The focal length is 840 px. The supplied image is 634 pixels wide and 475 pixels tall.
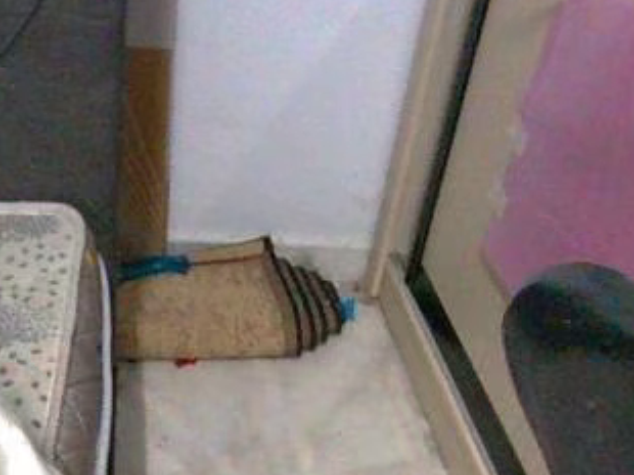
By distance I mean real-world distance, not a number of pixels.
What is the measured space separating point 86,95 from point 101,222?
0.142 metres

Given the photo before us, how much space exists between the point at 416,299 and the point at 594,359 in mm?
1242

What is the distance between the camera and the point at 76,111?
2.658 feet

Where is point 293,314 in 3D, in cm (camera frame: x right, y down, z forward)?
(-3.9, 11.9, 128.2)

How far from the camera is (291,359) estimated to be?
1291 millimetres

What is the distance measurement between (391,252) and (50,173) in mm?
699

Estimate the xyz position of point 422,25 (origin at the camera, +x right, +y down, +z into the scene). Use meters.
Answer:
(0.152, -0.314, 1.279)

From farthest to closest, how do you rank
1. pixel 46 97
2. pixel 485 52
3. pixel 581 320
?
pixel 485 52
pixel 46 97
pixel 581 320

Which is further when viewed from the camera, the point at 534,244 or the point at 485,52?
the point at 485,52

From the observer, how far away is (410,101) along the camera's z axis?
4.324ft

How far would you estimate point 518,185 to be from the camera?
102.5 cm

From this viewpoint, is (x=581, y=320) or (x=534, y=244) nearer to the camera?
(x=581, y=320)

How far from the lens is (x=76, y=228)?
824 millimetres

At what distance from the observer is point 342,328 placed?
4.515 ft

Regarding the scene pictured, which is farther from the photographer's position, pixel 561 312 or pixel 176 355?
pixel 176 355

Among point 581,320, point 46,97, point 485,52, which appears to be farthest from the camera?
point 485,52

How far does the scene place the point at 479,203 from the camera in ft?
3.707

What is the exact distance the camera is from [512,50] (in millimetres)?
1053

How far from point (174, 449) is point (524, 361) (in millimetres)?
1055

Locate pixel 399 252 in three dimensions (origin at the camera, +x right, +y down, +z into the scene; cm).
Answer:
(13.1, 2.7, 139.3)

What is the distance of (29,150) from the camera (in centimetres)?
81.8

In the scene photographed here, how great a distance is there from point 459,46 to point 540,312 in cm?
116.5

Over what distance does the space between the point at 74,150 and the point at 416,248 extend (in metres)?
0.663
